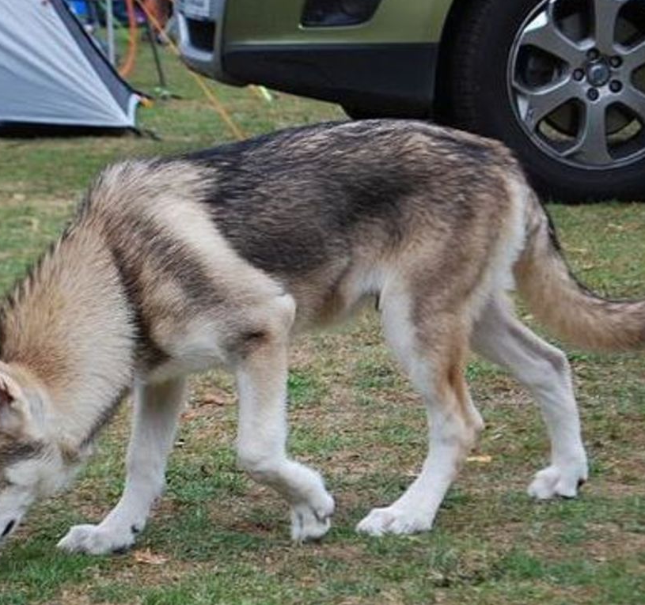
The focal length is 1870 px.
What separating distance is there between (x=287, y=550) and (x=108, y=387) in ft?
2.06

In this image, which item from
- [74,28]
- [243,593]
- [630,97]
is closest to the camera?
[243,593]

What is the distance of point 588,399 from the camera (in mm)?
6126

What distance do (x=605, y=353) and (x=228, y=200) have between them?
1.25m

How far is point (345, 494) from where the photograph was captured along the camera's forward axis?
5.33 m

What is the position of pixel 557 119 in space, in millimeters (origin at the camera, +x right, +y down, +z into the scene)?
(1101, -857, 8791)

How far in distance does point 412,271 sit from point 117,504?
3.49ft

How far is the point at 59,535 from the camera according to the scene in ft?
16.9

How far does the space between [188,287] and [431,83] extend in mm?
4034

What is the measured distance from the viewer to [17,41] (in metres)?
11.8

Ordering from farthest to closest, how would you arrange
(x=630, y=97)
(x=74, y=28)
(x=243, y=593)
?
(x=74, y=28), (x=630, y=97), (x=243, y=593)

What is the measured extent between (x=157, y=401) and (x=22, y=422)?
62 cm

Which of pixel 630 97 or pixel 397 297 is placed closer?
pixel 397 297

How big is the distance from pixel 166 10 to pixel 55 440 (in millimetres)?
14268

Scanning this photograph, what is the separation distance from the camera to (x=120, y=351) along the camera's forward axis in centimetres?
475

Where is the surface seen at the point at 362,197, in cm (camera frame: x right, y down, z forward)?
(11, -28, 501)

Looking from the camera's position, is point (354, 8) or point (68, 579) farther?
point (354, 8)

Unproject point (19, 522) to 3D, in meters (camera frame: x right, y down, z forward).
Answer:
(-0.78, 0.57, 4.81)

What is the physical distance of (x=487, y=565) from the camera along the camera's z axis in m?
4.55

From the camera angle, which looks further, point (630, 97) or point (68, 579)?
point (630, 97)

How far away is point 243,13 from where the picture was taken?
8.90 meters

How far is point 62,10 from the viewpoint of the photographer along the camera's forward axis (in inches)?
467

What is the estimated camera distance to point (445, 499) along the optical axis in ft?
17.1
